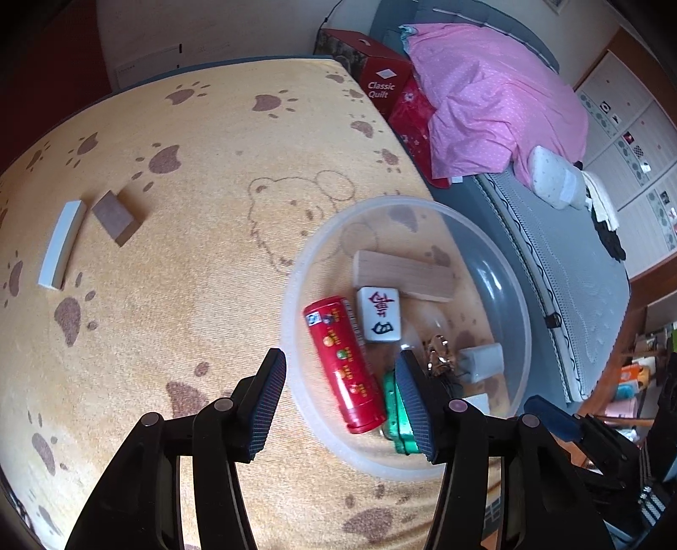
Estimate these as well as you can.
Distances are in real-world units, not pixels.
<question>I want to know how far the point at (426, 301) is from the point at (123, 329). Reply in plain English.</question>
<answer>~25.4 cm</answer>
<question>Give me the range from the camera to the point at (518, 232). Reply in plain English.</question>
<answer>Around 82.7 cm.</answer>
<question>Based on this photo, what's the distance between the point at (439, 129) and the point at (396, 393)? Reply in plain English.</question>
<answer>The distance is about 116.6 cm.</answer>
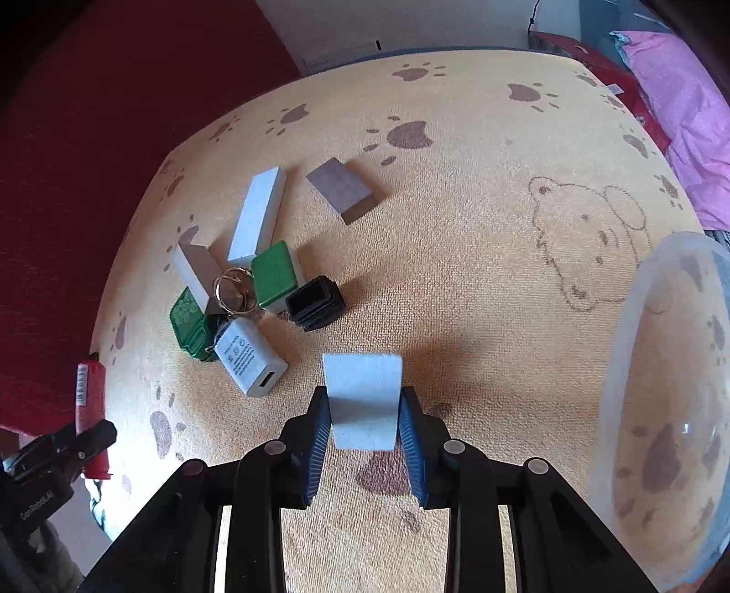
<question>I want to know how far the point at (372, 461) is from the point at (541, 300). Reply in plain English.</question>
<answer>~12.6 cm</answer>
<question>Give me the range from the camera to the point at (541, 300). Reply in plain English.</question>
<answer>Around 13.2 cm.</answer>
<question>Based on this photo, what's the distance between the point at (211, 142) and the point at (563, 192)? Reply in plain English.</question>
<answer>The distance is about 46.2 cm.</answer>
